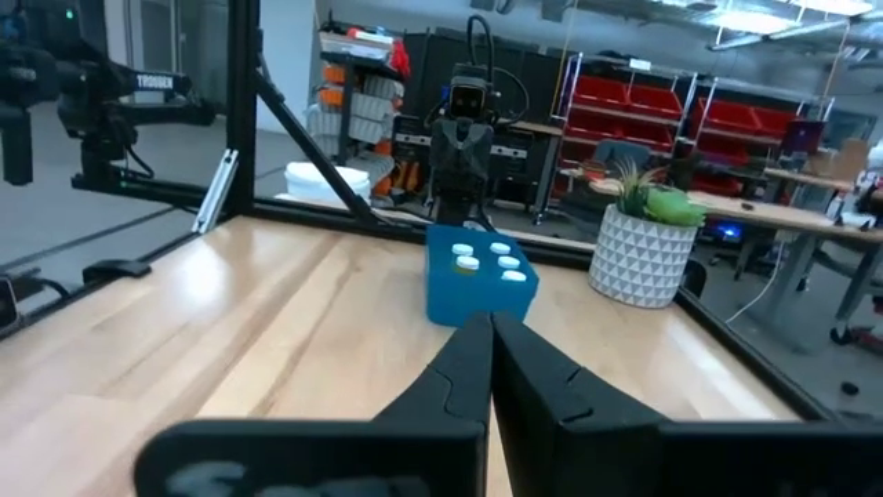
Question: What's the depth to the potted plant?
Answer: 60.9cm

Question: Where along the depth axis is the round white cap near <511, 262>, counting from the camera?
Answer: 55.0cm

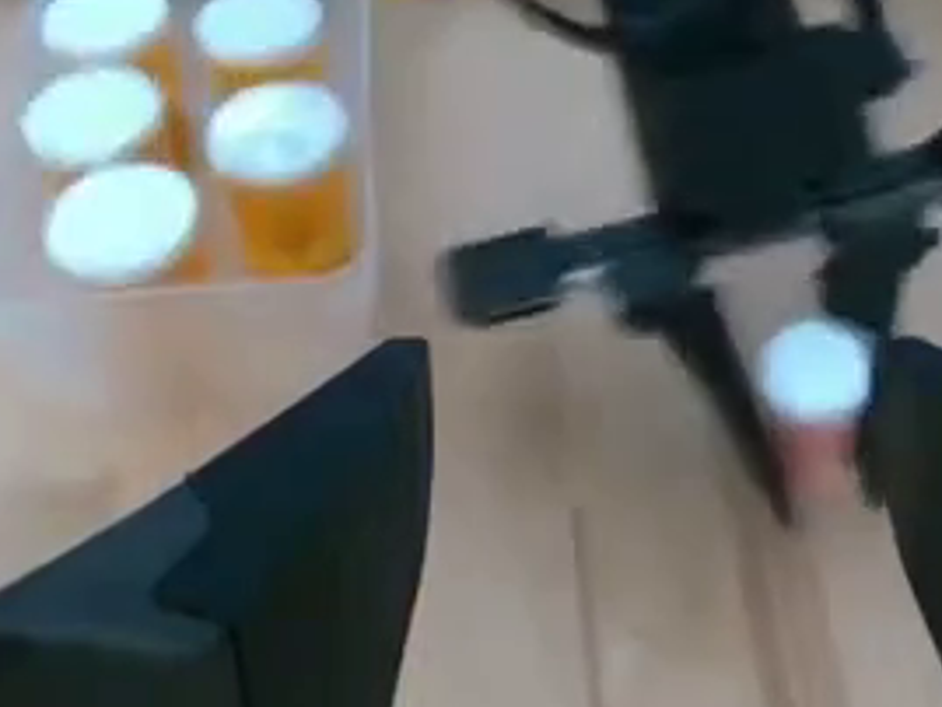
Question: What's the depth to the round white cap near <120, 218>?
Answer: 33.7cm

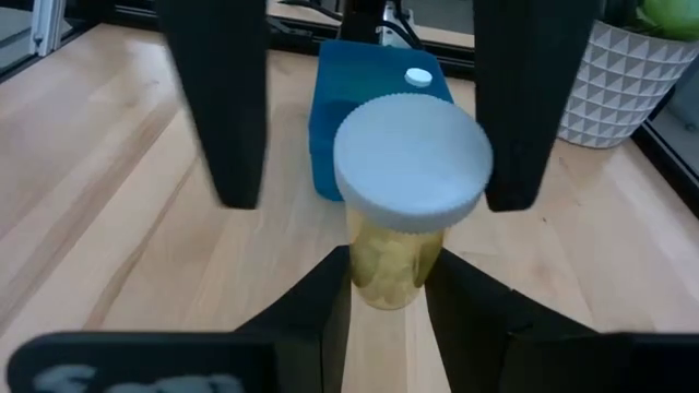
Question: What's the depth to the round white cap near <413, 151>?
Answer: 5.8cm

